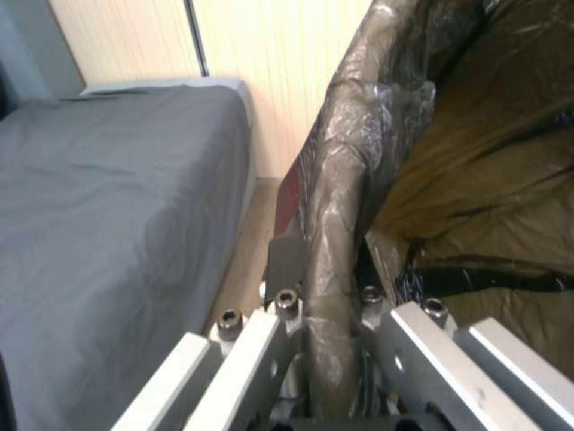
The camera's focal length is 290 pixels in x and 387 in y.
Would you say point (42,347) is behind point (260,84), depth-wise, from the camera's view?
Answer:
No.
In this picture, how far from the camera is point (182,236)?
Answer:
50.7 cm.
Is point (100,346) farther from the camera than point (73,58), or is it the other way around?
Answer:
Point (73,58).
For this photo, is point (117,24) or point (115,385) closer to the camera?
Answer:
Point (115,385).
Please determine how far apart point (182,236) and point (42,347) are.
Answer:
21.8 cm.
